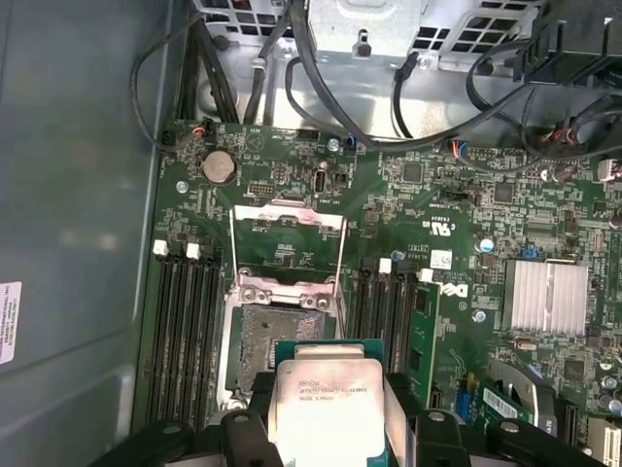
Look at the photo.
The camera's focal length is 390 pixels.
(1) which of the pale silvery square chip at 326,394 and the cpu cover at 289,206 does the camera see from farther away
Answer in JSON.
Solution: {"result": "cpu cover"}
(2) Is the camera more than 40 cm away from the finned heatsink at 544,297? Answer in JSON.
Solution: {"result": false}
(3) In this picture, how far from the camera is the grey case wall at 68,195, in cm? Answer in JSON.
Solution: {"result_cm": 16.7}
(4) How far does the grey case wall at 68,195 sit from the cpu cover at 289,206, in cm? Answer in JSON.
Solution: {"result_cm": 12.1}
